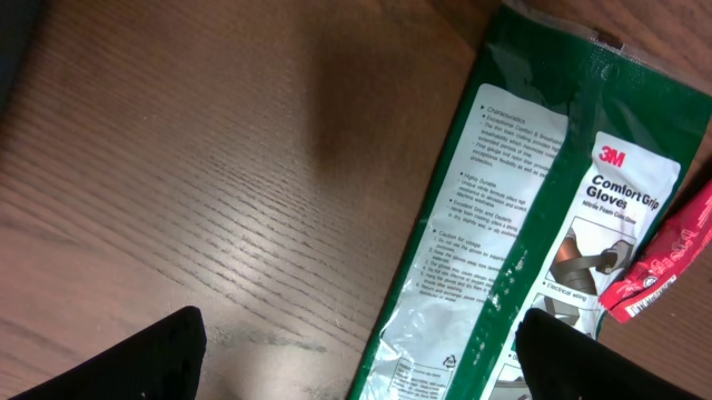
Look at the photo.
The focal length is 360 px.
Q: which way to nudge the arm for the red crinkled plastic snack packet, left or right
Tell me briefly.
A: Should be right.
Q: Report the distance the red crinkled plastic snack packet lies ahead of the fingertips along the gripper's heading. Use metres. Roughly is fine. Answer in a sentence.
A: I'd say 0.10m.
